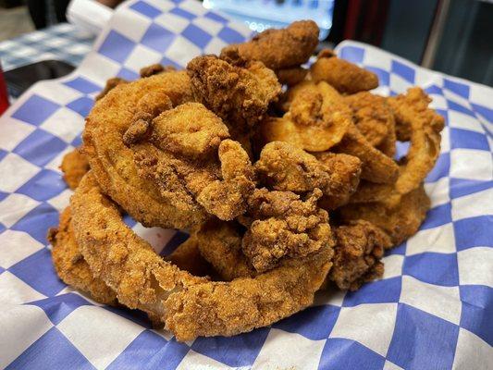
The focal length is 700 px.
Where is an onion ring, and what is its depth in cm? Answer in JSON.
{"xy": [182, 287], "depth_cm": 27.1}
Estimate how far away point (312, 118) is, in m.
0.32
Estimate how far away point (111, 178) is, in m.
0.29
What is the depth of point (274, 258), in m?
0.27
